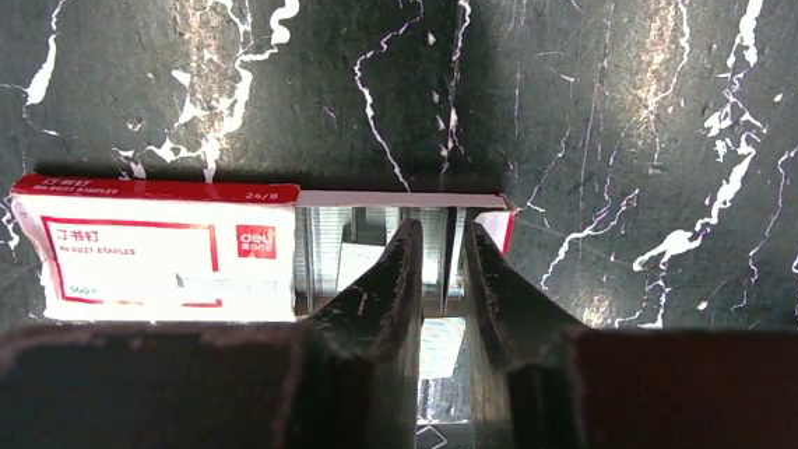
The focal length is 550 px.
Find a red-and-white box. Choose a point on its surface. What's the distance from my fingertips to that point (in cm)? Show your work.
Where the fingertips would meet: at (446, 239), depth ≈ 14.9 cm
Red-and-white box: at (132, 249), depth ≈ 14.1 cm
Ahead = object depth − fingertip depth = 14.1 − 14.9 = -0.8 cm
Right of the fingertips ≈ -8.2 cm
Down from the fingertips ≈ 0.2 cm
Total distance = √(ahead² + right² + down²) = √((-0.8)² + (-8.2)² + 0.2²) = 8.2 cm
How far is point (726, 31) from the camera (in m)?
0.143
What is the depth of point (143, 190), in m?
0.138
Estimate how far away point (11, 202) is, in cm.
13.2
